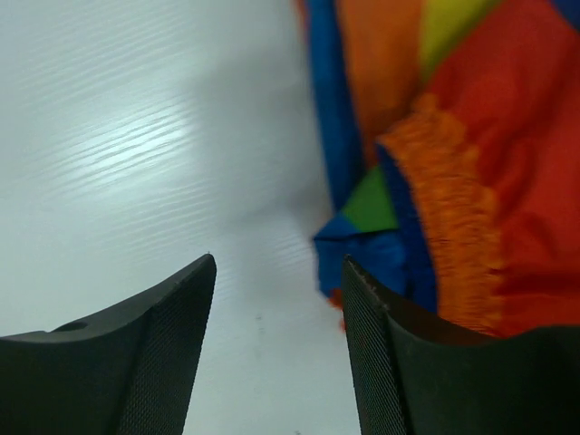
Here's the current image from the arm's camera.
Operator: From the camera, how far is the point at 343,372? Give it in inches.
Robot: around 11.8 inches
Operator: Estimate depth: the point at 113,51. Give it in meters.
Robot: around 0.189 meters
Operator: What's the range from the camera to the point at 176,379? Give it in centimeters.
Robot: around 9.9 centimeters
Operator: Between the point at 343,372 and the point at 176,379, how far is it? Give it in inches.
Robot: around 9.1 inches
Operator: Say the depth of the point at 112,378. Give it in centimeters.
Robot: around 6.4 centimeters
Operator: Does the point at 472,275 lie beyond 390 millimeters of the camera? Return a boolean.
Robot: false
